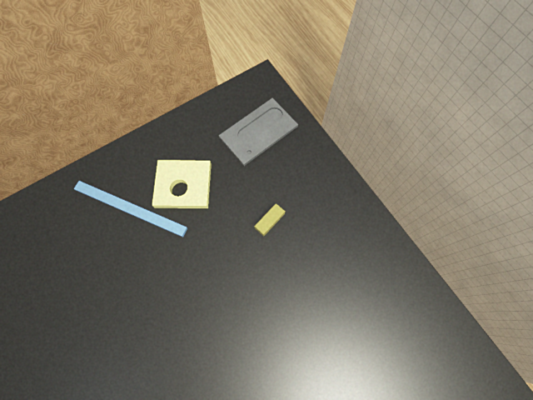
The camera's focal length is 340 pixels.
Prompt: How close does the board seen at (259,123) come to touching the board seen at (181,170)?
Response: 44 mm

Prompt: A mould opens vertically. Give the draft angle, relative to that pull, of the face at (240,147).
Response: 90 degrees

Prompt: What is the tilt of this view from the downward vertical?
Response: 19 degrees

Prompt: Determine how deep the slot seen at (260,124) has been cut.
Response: 5 mm

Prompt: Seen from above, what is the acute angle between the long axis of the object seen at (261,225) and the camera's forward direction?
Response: 43 degrees

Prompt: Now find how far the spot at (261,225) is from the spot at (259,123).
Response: 203 mm

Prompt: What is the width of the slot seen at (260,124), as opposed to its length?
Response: 31 mm

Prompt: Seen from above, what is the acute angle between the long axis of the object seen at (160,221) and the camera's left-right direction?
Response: 23 degrees

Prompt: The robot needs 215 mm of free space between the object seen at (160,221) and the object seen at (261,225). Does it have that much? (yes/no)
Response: no

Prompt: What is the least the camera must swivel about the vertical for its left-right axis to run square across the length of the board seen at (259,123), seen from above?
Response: 52 degrees

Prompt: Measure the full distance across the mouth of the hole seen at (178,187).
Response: 32 mm

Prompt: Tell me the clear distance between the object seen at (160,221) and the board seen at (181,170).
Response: 10 mm

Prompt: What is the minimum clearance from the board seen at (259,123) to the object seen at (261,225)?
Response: 96 mm

